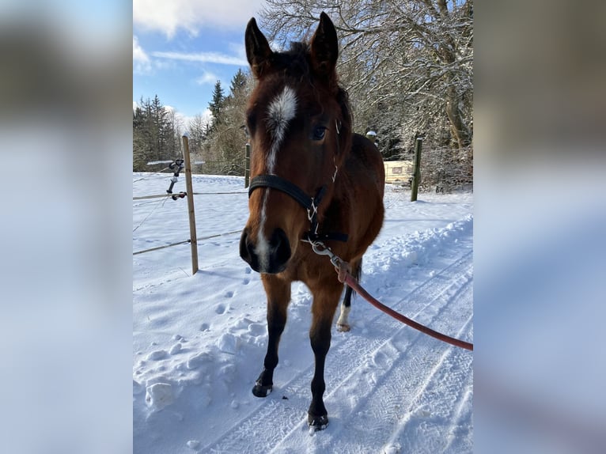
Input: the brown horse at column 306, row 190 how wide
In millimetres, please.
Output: Roughly 535 millimetres.
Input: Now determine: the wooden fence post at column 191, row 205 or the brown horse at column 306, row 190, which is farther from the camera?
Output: I think the wooden fence post.
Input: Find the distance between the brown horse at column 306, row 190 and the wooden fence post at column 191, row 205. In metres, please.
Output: That's roughly 2.44 metres.
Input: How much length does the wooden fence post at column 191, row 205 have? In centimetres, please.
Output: Best guess, 129 centimetres.
